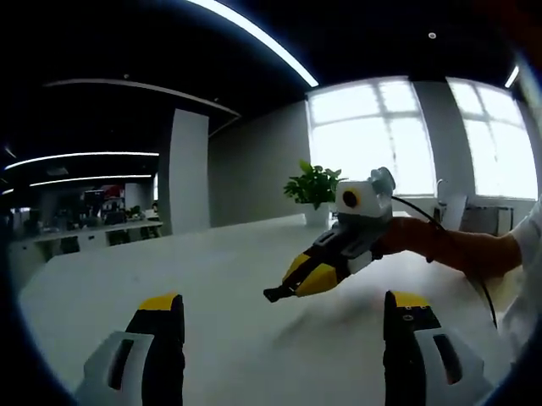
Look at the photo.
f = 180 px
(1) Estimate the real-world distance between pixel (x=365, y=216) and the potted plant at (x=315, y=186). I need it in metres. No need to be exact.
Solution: About 0.72 m apart.
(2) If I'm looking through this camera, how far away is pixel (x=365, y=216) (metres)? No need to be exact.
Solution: The depth is 0.22 m.
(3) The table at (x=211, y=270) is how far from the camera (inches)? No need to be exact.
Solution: It's about 15 in away.
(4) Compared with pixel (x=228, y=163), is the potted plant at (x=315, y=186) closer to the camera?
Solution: yep
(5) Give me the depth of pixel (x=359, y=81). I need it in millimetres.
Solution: It's roughly 1918 mm from the lens.
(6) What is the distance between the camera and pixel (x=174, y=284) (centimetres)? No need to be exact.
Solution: It's about 29 cm away.
